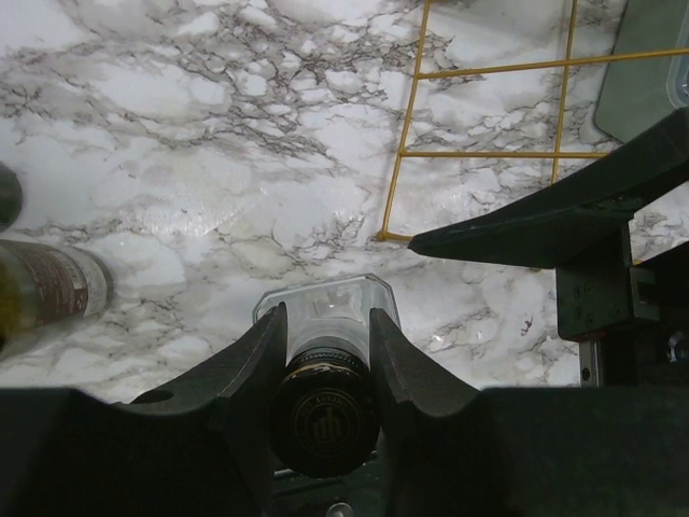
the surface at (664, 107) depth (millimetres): 416
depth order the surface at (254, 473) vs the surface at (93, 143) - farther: surface at (93, 143)
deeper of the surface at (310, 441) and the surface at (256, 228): surface at (256, 228)
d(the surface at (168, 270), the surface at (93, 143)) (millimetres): 130
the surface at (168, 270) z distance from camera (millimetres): 389
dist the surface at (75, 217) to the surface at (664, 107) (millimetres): 570
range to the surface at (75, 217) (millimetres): 369
